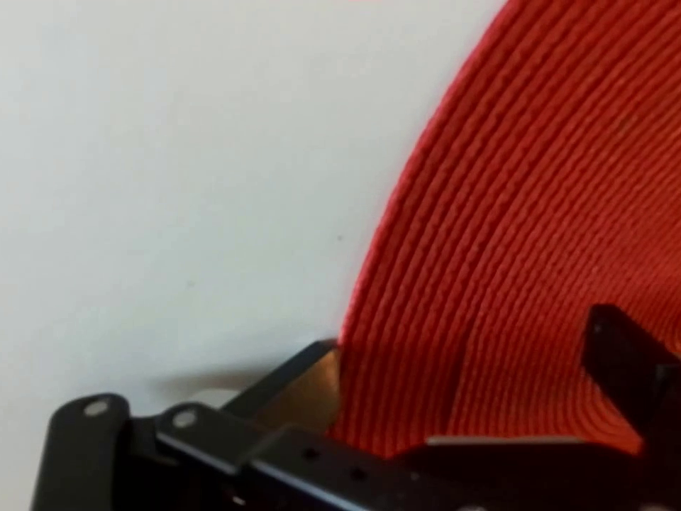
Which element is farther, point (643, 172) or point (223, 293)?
point (643, 172)

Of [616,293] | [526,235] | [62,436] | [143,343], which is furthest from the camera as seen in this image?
[616,293]

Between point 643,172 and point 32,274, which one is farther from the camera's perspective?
point 643,172

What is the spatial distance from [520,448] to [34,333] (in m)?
0.096

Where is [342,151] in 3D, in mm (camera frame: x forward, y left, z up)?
(115, 0, 23)

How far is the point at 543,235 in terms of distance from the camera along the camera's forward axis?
0.147 meters

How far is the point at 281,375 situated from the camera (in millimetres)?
119

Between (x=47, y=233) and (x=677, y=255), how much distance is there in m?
0.187

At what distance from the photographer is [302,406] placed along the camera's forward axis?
0.097 meters

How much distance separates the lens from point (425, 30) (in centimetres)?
10.9

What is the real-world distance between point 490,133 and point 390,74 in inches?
1.22

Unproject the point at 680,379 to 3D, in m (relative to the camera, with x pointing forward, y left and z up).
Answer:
(0.111, -0.073, -0.027)

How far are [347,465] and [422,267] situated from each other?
6.5 centimetres

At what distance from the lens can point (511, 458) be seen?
90mm

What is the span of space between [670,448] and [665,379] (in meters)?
0.042

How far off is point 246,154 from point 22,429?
3.00 inches

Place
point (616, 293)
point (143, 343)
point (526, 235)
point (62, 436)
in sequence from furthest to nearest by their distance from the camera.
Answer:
point (616, 293) → point (526, 235) → point (143, 343) → point (62, 436)

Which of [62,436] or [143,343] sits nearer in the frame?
[62,436]

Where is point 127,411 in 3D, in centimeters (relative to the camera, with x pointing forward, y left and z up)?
(10.4, 4.2, -3.1)

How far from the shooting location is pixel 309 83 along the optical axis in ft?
0.343

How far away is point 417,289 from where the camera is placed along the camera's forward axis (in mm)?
139

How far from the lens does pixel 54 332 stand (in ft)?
0.349

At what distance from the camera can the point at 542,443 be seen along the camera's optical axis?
3.74 inches
